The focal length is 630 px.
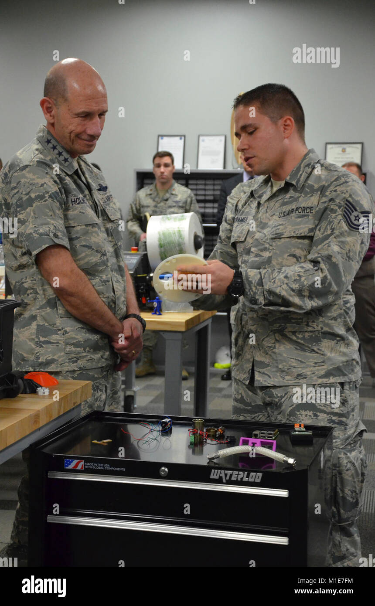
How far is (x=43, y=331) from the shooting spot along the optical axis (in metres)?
1.79

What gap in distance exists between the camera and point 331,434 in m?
1.43

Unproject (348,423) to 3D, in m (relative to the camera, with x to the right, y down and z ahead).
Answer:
(0.46, 0.34, 1.77)

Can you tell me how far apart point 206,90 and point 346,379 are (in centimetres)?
489

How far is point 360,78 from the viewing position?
579 centimetres

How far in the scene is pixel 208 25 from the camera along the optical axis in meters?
6.05

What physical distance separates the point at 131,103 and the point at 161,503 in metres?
5.56

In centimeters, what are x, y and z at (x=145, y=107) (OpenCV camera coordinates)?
(-42, -193, 620)

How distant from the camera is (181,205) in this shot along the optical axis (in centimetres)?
562

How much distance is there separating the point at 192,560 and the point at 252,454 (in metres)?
0.23

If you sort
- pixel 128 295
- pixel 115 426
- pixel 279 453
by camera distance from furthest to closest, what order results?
pixel 128 295 > pixel 115 426 > pixel 279 453

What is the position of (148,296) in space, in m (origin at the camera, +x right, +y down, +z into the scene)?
(-0.19, -0.03, 3.11)

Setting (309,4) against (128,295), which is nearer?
(128,295)

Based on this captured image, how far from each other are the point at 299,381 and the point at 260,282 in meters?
0.31

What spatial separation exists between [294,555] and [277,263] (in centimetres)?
87

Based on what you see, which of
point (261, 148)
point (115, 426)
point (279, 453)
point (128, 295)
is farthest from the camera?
point (128, 295)

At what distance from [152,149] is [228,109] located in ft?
2.72

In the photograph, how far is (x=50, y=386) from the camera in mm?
1479

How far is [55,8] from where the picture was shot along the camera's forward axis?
6.26 metres

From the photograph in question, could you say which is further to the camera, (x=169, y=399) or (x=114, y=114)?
(x=114, y=114)

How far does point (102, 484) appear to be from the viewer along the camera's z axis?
123 centimetres

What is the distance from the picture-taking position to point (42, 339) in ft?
5.87

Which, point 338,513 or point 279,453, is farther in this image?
point 338,513
